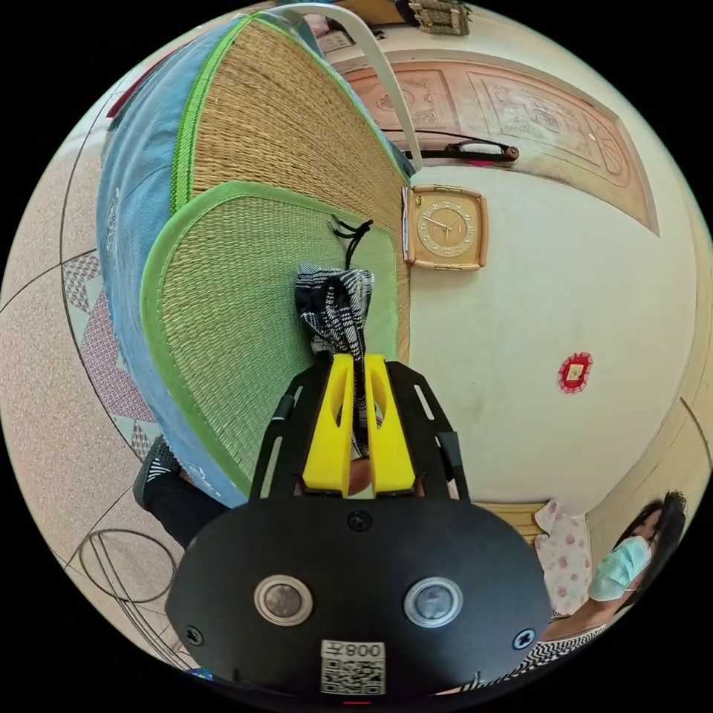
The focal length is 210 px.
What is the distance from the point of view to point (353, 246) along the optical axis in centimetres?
35.6

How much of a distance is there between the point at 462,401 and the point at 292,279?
1381 mm

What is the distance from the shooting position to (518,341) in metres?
1.009

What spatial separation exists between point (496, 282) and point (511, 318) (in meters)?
0.217

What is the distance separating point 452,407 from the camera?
53.98 inches

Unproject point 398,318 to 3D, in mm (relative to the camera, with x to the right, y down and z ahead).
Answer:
(177, -211, 934)

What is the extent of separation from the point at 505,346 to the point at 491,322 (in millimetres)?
171

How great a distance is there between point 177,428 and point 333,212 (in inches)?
14.69

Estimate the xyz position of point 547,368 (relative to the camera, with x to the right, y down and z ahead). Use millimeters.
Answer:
(1152, 22, 976)

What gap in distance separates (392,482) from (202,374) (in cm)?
16.7

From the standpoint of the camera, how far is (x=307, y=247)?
0.263 m

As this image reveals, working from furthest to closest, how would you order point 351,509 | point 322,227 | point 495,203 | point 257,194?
point 495,203
point 322,227
point 257,194
point 351,509

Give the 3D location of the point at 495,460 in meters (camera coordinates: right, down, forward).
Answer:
(1.117, 0.795, 1.413)

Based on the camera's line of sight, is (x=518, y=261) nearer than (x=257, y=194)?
No

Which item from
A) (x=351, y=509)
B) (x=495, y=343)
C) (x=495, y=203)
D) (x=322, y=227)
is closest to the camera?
(x=351, y=509)

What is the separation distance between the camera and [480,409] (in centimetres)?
128.8

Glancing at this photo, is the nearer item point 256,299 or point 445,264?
point 256,299

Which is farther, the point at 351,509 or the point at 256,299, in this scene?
the point at 256,299

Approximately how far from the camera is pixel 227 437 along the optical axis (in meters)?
0.175

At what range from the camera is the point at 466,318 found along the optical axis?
3.585 ft

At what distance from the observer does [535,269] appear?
818 mm

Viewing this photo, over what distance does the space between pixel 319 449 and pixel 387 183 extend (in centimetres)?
85.4

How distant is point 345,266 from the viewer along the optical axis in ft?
1.233
